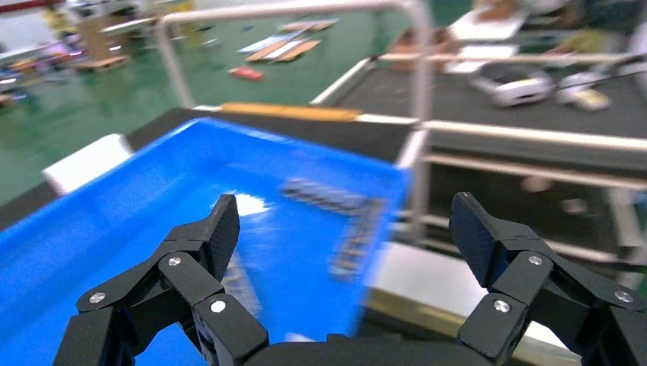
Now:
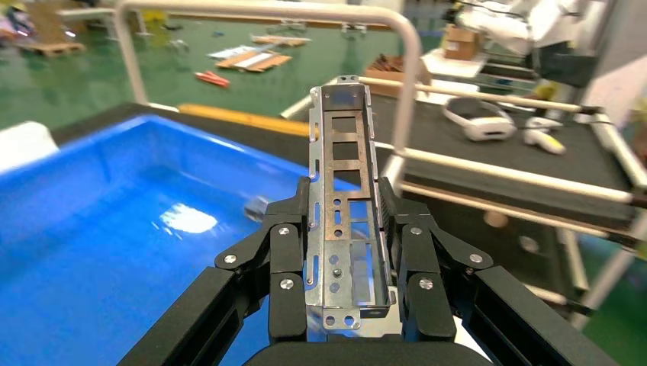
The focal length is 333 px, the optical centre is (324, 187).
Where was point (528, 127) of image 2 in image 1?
[562, 86]
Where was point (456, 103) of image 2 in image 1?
[486, 69]
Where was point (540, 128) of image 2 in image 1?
[576, 86]
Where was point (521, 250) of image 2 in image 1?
[564, 213]
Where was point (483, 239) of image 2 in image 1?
[524, 205]
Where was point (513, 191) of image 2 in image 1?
[547, 154]
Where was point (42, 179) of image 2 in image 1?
[126, 178]
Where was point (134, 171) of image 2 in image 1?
[190, 167]
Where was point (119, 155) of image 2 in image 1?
[177, 155]
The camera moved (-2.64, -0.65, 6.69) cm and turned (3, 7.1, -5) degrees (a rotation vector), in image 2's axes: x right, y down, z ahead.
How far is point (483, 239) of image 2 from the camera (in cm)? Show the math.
In image 1: (524, 205)
Lens distortion: small
Without the rotation = (524, 205) rotated by (-3, -7.1, 5) degrees = (470, 236)
Shift in x = 470 − 483 = -13 px
Pixels from centre = 470 − 324 = 146 px
Depth = (focal length × move right − pixels from centre × move ahead) / shift = (333 × (-2.64) − 146 × 6.69) / (-13) = (-879.12 − 976.74) / (-13) = -1855.86 / (-13) = 142.8 cm
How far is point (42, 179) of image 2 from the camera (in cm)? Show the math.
In image 1: (126, 178)
Lens distortion: small
Without the rotation = (126, 178) rotated by (-3, -7.1, 5) degrees = (67, 175)
Shift in x = 67 − 42 = 25 px
Pixels from centre = 67 − 324 = -257 px
Depth = (focal length × move right − pixels from centre × move ahead) / shift = (333 × (-2.64) − (-257) × 6.69) / 25 = (-879.12 − (-1719.33)) / 25 = 840.21 / 25 = 33.6 cm
